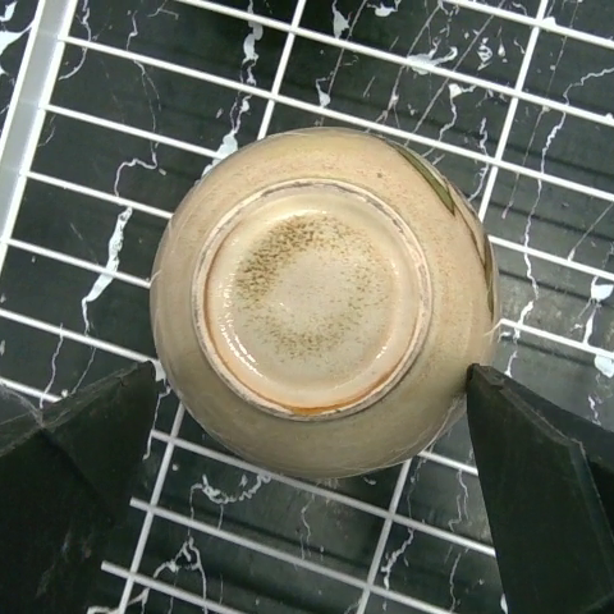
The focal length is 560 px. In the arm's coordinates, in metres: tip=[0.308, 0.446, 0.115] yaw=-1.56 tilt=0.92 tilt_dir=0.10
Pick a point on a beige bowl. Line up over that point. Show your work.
Beige bowl: pixel (325, 312)
Where the gripper would land: (306, 378)
Offset right in the image ≈ 0.007 m
Offset up in the image ≈ 0.017 m
Image right, in the arm's axes = (cos(yaw), sin(yaw)) = (cos(-1.56), sin(-1.56)) = (0.011, -1.000)
Image up, in the arm's axes = (-sin(yaw), cos(yaw)) = (1.000, 0.011)
Move = offset right × image right + offset up × image up = 0.007 × (0.011, -1.000) + 0.017 × (1.000, 0.011) = (0.017, -0.007) m
Goal = tip + move = (0.308, 0.446) + (0.017, -0.007) = (0.325, 0.439) m
Length of the move = √(0.017² + (-0.007)²) = 0.018 m
Lined up before moving (within 0.02 m)? 0.018 < 0.02, so yes
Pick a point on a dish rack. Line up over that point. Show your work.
Dish rack: pixel (484, 156)
Where the gripper would land: (306, 378)
Offset right in the image ≈ 0.063 m
Offset up in the image ≈ 0.087 m
Image right, in the arm's axes = (cos(yaw), sin(yaw)) = (cos(-1.56), sin(-1.56)) = (0.011, -1.000)
Image up, in the arm's axes = (-sin(yaw), cos(yaw)) = (1.000, 0.011)
Move = offset right × image right + offset up × image up = 0.063 × (0.011, -1.000) + 0.087 × (1.000, 0.011) = (0.088, -0.062) m
Goal = tip + move = (0.308, 0.446) + (0.088, -0.062) = (0.396, 0.384) m
Length of the move = √(0.088² + (-0.062)²) = 0.108 m
Lined up before moving (within 0.02 m)? 0.108 ≥ 0.02, so no
